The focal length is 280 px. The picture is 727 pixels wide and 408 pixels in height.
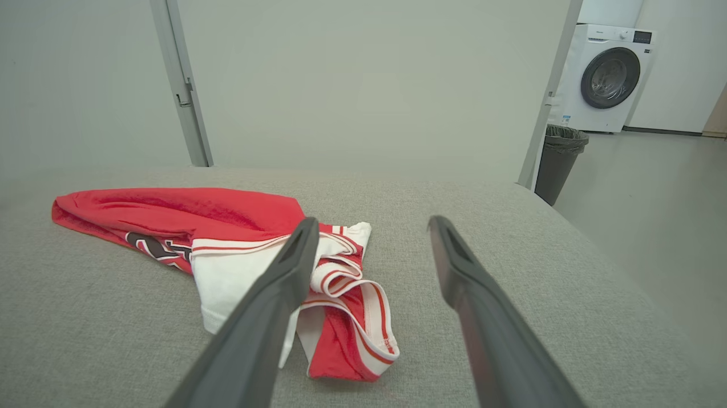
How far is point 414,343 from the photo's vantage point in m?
0.23

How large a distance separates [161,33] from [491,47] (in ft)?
2.62

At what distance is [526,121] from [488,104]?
0.11 metres

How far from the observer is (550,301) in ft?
0.88

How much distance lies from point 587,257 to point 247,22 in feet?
2.66

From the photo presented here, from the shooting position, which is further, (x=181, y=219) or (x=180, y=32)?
(x=180, y=32)

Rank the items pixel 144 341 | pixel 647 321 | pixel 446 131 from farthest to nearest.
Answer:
pixel 446 131 > pixel 647 321 > pixel 144 341

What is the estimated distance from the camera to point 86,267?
0.27 metres

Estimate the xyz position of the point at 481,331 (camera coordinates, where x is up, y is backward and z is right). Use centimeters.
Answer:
(-3.0, -6.6, 2.8)

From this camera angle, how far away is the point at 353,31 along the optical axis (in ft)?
2.16

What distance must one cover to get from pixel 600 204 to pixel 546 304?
1.63 meters

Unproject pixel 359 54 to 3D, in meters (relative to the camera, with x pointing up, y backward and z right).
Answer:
(0.362, -0.683, -0.008)

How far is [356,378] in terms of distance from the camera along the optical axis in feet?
0.63

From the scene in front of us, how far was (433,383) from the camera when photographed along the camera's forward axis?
8.07 inches

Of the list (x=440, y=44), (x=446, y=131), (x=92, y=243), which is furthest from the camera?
(x=446, y=131)

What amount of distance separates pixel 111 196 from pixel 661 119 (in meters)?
4.14

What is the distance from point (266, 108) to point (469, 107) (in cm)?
53.2

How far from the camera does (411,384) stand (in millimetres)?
204

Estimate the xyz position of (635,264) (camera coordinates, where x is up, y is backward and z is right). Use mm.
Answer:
(-229, -1042, 1035)

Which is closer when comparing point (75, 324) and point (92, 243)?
point (75, 324)

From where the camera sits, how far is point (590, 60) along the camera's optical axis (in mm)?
2425

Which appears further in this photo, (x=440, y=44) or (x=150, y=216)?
(x=440, y=44)

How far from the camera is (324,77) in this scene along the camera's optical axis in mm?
712
